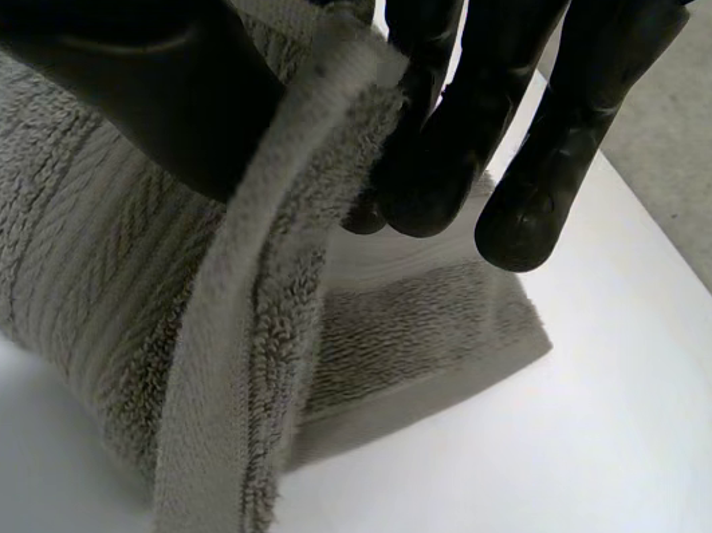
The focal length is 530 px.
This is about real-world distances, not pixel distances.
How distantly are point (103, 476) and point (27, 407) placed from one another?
0.099ft

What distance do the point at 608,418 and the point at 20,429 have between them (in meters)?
0.310

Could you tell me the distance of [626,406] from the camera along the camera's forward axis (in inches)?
13.54

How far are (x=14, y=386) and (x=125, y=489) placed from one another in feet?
0.147

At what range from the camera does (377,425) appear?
0.722ft

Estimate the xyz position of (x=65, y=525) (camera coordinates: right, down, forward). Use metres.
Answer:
(-0.082, 0.073, 0.145)

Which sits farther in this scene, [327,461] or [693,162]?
[693,162]

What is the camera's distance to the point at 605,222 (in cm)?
50.4

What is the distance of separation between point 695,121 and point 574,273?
0.885ft

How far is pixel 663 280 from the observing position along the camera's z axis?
20.04 inches

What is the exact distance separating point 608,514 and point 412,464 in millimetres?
134

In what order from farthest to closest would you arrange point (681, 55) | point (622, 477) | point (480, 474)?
point (681, 55)
point (622, 477)
point (480, 474)

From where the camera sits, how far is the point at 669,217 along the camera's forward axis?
1.894 feet

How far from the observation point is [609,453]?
1.006 feet

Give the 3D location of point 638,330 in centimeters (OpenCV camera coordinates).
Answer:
(22.4, 5.0, 41.7)

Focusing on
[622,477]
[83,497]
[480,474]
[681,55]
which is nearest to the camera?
[83,497]

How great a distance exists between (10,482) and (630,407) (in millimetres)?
345

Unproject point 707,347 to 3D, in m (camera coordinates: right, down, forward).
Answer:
(0.325, 0.075, 0.487)

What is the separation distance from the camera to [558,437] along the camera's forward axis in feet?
0.939

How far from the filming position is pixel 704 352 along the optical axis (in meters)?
0.476

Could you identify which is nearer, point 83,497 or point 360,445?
point 83,497

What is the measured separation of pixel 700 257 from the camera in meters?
0.571
